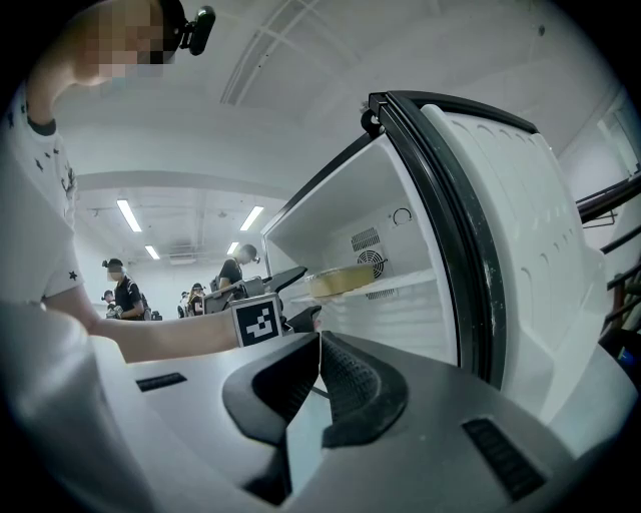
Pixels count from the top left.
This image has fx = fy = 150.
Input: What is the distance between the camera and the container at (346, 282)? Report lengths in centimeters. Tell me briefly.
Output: Maybe 27.4 centimetres.
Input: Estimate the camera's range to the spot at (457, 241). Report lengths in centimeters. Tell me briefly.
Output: Its depth is about 9.7 centimetres.
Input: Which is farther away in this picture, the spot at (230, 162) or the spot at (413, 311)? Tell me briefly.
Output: The spot at (230, 162) is deeper.
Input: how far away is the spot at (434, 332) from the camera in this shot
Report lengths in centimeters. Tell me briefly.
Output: Close to 28.5 centimetres.
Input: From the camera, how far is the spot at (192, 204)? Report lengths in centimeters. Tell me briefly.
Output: Maybe 250.2 centimetres.
